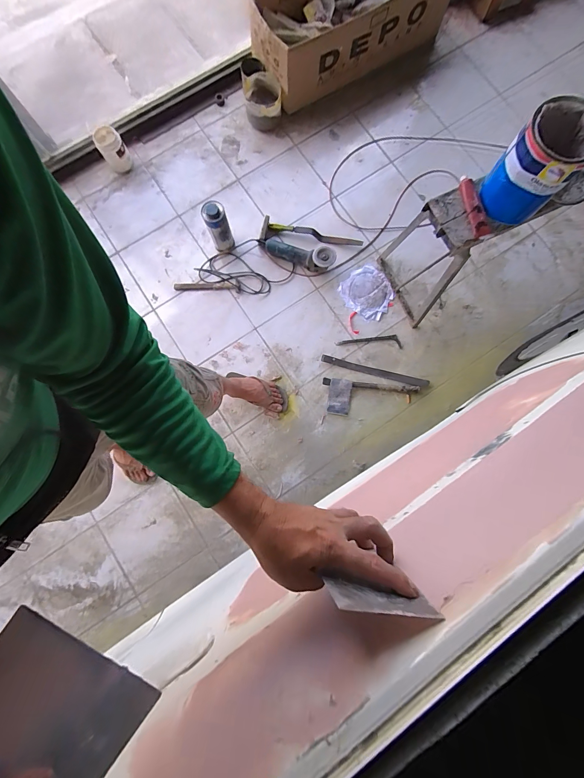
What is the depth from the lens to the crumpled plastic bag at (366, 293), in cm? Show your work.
Opposite edges: (350, 274), (386, 313)
Physical span across the view ≈ 21.8 cm
Span in the image = √((386 - 350)² + (313 - 274)²) = 53 px
Focal length ≈ 330 px
Distance = focal length · physical span / span in the image = 330 · 21.8 / 53 = 135.7 cm
